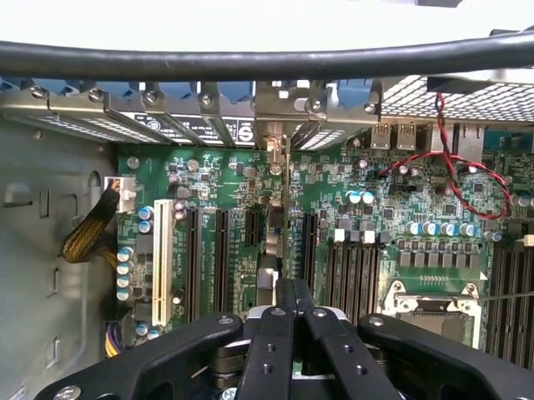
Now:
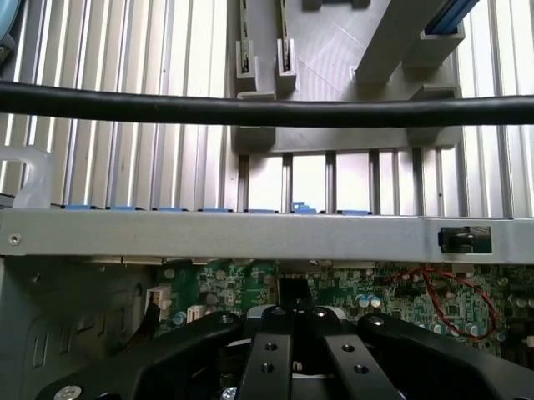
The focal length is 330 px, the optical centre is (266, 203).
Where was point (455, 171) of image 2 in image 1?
hidden
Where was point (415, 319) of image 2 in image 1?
[408, 218]
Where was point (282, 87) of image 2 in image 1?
out of view
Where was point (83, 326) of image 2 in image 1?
[12, 199]
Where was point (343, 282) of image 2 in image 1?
[332, 176]
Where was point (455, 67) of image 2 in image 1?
out of view
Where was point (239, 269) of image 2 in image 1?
[215, 159]
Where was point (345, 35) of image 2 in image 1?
out of view
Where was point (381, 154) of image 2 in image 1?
hidden
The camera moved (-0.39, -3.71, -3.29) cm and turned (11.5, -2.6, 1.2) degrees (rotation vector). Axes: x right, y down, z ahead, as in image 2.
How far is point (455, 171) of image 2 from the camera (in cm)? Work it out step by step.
In image 1: hidden, so can't triangulate
Depth ≈ 29.9 cm
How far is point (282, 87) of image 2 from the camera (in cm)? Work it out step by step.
In image 1: out of view, so can't triangulate
Depth ≈ 29.8 cm
